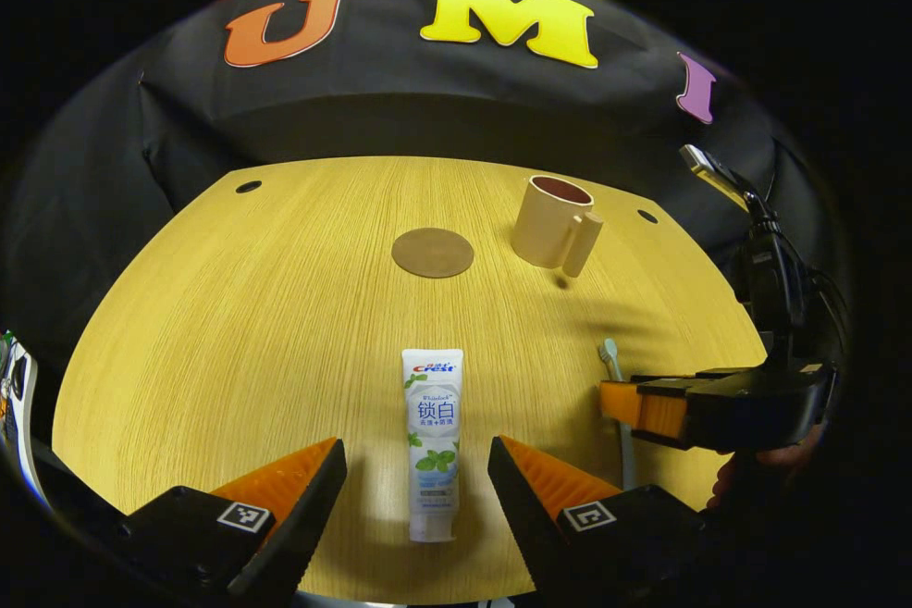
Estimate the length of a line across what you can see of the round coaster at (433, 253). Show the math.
Actual span ~ 8.9 cm
Edges: (391, 253), (474, 253)
Span in pixels = 474 - 391 = 83 px
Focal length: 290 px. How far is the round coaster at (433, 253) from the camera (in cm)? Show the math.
Depth = focal length * actual span / span in pixels = 290 * 8.9 / 83 = 31.1 cm
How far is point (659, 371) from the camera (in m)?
0.225
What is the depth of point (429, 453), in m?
0.160
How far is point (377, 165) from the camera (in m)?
0.481
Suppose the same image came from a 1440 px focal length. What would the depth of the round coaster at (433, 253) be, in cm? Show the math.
Depth = focal length * actual span / span in pixels = 1440 * 8.9 / 83 = 154.4 cm
